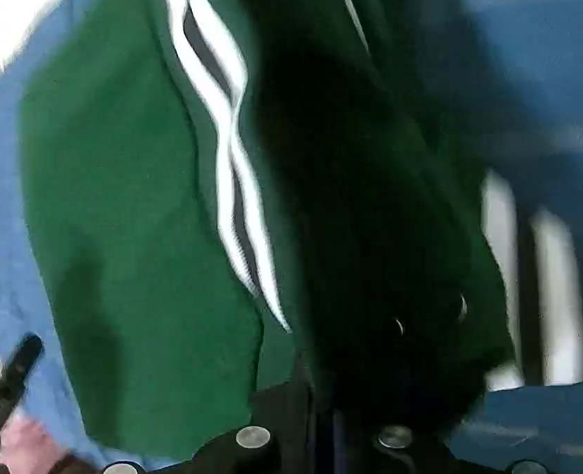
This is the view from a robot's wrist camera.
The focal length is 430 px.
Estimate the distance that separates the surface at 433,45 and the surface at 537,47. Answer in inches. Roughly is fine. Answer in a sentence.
The distance from the surface at 433,45 to the surface at 537,47 is 2 in.
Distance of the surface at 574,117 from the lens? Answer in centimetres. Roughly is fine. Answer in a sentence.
The distance between the lens and the surface at 574,117 is 14 cm.
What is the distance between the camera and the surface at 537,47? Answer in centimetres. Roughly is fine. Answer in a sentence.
The z-distance from the camera to the surface at 537,47 is 14 cm.
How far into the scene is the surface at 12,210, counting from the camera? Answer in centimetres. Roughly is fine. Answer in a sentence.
Relative to the camera, the surface at 12,210 sits at a depth of 60 cm.
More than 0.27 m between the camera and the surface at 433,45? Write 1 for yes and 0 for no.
0
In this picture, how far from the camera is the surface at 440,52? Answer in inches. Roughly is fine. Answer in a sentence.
Looking through the camera, the surface at 440,52 is about 6 in away.
